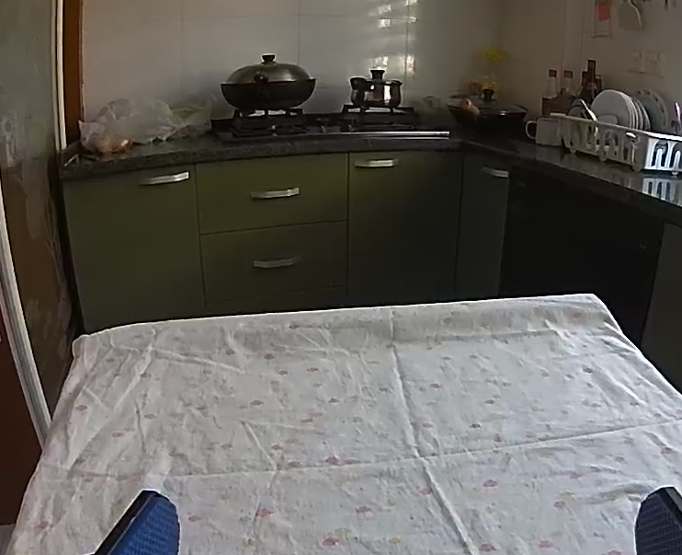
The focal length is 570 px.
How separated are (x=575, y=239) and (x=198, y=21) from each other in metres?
1.52

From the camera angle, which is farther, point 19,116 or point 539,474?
point 19,116

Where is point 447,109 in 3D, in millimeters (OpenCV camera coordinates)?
(394, -653, 2088)

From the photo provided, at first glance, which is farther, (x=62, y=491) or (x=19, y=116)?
(x=19, y=116)

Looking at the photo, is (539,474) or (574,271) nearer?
(539,474)

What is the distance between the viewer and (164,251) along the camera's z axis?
1.64 m

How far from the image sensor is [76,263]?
1569 millimetres

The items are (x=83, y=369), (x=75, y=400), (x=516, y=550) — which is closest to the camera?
(x=516, y=550)

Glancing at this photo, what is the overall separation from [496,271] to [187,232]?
0.95 metres

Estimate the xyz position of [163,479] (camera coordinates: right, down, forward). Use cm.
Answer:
(-13.9, 15.0, 39.9)

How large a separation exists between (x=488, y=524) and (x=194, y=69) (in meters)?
1.97

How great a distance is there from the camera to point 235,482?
39.8 cm

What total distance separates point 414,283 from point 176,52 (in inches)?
47.82

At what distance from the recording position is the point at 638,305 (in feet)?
3.74

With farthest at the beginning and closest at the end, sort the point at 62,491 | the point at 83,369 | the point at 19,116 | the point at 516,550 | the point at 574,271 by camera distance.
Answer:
1. the point at 574,271
2. the point at 19,116
3. the point at 83,369
4. the point at 62,491
5. the point at 516,550

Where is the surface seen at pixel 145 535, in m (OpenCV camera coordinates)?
(-0.039, 0.048, 0.097)

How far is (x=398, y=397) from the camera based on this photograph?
0.51 metres

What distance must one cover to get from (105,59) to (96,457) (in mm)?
1843

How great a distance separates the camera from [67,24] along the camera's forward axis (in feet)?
5.36

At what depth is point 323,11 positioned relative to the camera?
2026 mm

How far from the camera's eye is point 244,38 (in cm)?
197.5

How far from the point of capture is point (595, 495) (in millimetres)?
370

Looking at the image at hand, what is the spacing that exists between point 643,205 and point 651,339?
11.60 inches
